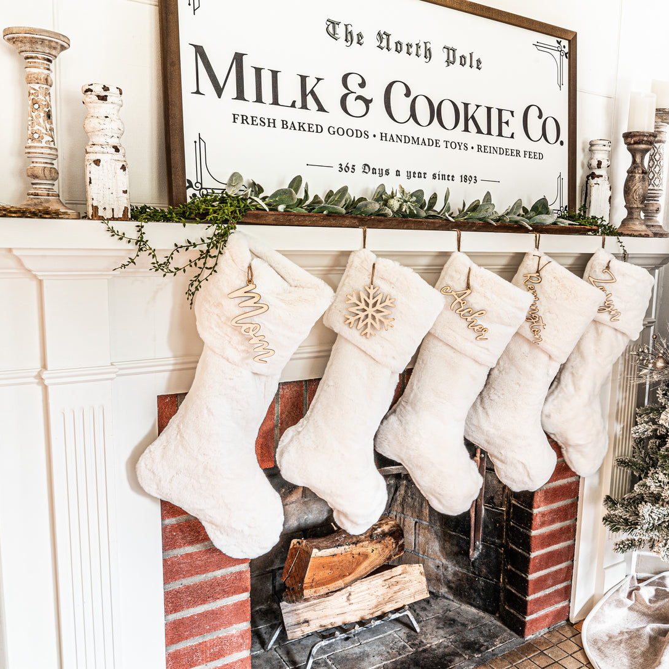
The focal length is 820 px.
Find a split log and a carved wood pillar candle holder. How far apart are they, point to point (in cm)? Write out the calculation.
Split log: at (356, 600), depth ≈ 192.5 cm
Carved wood pillar candle holder: at (41, 113), depth ≈ 125.6 cm
Difference across the image ≈ 105.4 cm
Depth difference = 192.5 − 125.6 = 66.9 cm
Straight-line distance = √(difference across the image² + depth difference²) = √(105.4² + 66.9²) = 124.8 cm
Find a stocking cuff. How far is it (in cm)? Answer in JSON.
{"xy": [265, 289], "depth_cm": 137.2}
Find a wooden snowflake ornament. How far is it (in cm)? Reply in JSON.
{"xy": [369, 310], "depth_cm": 149.1}
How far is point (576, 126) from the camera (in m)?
1.91
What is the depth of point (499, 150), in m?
1.81
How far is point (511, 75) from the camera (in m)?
1.81
